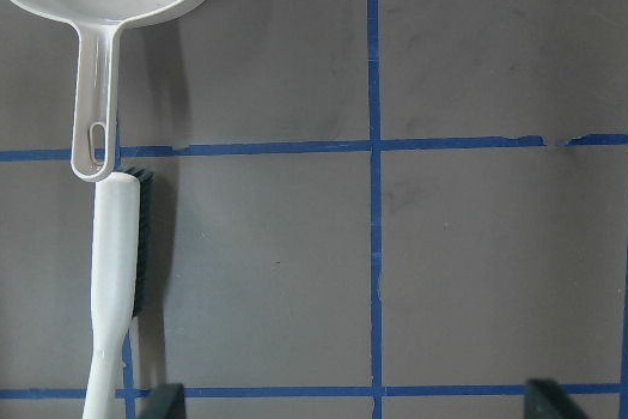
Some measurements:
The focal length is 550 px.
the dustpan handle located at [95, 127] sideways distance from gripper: 7.9 in to the left
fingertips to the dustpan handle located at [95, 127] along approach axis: 13.0 in
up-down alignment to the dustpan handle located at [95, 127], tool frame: 3.3 in up
